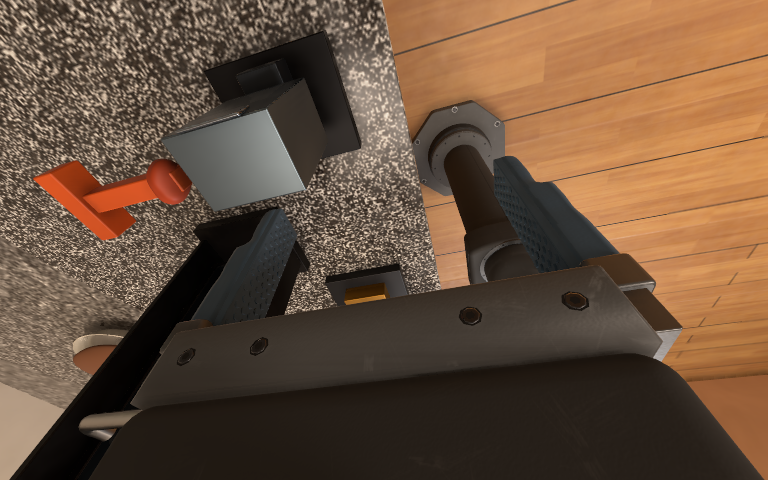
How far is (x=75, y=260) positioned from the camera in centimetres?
70.3

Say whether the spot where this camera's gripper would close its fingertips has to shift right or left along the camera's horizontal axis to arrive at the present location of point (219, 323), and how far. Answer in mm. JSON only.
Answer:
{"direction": "left", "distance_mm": 58}

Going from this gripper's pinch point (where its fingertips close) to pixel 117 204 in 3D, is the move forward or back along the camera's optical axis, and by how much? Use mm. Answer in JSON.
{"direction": "forward", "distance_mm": 182}

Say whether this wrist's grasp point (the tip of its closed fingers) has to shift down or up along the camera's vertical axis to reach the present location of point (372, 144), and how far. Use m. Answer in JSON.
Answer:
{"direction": "up", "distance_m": 0.149}

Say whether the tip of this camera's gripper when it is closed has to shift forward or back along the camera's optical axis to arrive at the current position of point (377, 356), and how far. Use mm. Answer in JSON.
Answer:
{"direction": "back", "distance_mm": 93}

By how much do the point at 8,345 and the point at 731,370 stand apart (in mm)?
5076

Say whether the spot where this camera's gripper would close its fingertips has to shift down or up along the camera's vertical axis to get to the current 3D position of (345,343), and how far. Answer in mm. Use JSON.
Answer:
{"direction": "down", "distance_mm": 44}

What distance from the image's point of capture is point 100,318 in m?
0.853

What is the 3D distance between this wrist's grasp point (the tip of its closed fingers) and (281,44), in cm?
38.2

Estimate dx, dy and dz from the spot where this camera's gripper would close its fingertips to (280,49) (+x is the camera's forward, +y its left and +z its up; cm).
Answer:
(25.0, 14.6, 24.6)

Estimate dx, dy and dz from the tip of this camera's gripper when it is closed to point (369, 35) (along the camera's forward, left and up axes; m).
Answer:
(0.259, 0.022, 0.272)

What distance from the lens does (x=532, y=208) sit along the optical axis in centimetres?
10.3

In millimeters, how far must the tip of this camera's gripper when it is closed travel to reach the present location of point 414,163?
403

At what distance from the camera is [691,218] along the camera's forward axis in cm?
169.8

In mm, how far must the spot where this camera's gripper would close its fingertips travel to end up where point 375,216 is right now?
457

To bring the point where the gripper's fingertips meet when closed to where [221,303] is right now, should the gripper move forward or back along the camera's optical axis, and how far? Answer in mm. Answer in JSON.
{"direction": "back", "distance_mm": 48}

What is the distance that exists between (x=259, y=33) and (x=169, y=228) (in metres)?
0.460

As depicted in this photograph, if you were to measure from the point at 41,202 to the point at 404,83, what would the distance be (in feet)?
3.986

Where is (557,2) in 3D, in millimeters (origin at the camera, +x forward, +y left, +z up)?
(1091, -659, 902)

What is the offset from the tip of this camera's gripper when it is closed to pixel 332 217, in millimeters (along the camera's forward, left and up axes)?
(459, 111, 27)
